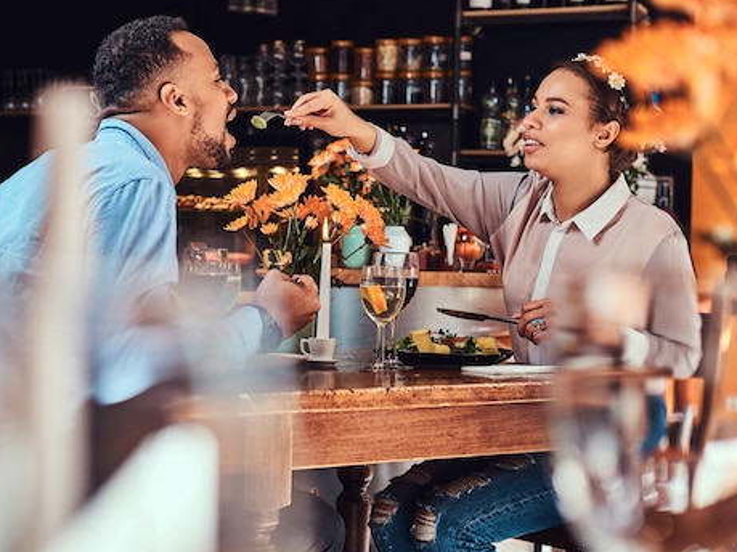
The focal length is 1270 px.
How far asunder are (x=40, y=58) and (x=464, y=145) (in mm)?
2426

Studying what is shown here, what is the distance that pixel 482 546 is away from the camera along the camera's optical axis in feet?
7.41

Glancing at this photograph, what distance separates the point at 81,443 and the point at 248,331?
56.9 inches

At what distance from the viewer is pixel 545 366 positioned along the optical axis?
2238mm

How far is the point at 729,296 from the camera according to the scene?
0.58 meters

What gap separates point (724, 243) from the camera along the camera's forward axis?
68 cm

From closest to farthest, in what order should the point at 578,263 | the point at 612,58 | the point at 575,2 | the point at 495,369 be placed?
the point at 612,58 → the point at 495,369 → the point at 578,263 → the point at 575,2

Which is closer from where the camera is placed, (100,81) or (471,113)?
(100,81)

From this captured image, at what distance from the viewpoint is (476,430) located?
1998 mm

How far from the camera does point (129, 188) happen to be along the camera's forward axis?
211 centimetres

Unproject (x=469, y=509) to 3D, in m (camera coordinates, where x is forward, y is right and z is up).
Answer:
(2.28, 0.18, -0.42)

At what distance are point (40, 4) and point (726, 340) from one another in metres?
6.74

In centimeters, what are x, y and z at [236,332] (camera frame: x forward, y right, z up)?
(197, -20, -9)

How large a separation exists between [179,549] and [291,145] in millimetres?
5680

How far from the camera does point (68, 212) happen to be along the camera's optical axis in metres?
0.45

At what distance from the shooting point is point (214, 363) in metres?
0.67

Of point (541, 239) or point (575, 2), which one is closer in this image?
point (541, 239)

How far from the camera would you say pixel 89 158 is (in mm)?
2186

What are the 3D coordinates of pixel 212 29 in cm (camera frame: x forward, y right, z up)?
(659, -81, 129)

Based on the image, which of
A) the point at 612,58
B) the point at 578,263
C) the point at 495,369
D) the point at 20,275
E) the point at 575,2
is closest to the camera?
the point at 612,58

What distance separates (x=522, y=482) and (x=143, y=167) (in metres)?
0.88

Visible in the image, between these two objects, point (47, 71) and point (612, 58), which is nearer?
point (612, 58)

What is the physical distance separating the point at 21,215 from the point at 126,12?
16.0ft
